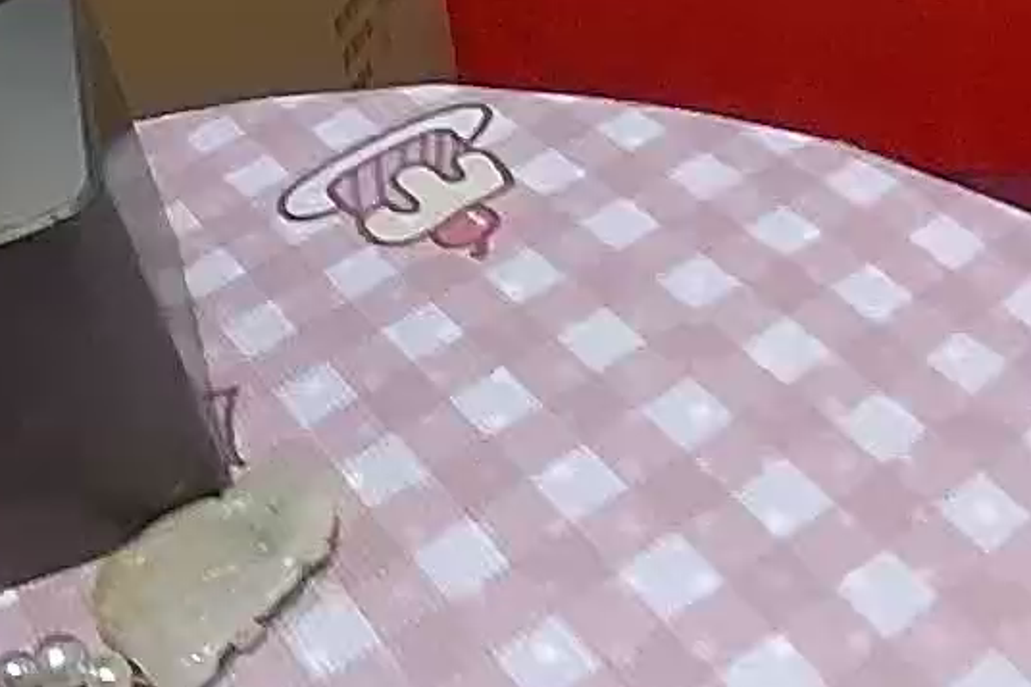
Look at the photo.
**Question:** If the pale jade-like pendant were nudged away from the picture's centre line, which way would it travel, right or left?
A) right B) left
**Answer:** B) left

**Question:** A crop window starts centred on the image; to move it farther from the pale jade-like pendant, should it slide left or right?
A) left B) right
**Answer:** B) right

